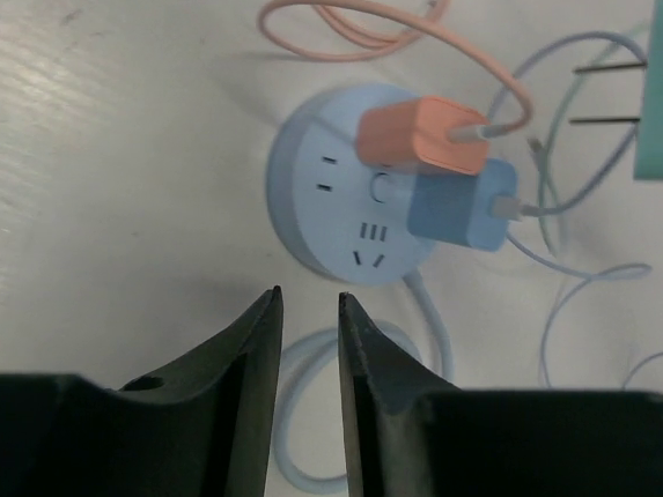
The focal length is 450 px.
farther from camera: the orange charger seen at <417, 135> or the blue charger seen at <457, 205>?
The blue charger
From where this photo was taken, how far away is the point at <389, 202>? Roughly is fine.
About 230 millimeters
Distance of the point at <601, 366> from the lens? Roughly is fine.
About 435 millimeters
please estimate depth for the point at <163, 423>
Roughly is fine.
About 47 millimeters
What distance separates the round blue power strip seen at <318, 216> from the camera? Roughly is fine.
About 211 millimeters
